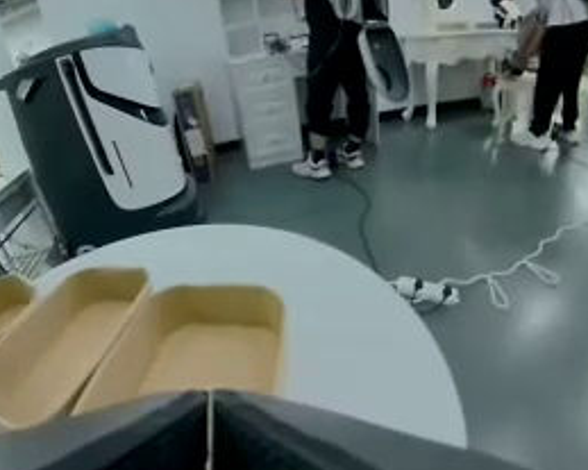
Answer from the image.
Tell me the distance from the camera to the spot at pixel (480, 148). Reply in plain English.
Around 2.33 metres.
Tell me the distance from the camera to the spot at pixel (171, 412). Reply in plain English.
Around 0.09 metres.
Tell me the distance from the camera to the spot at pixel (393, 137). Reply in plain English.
Around 2.67 metres.
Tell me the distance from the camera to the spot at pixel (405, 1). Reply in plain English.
Around 2.55 metres.
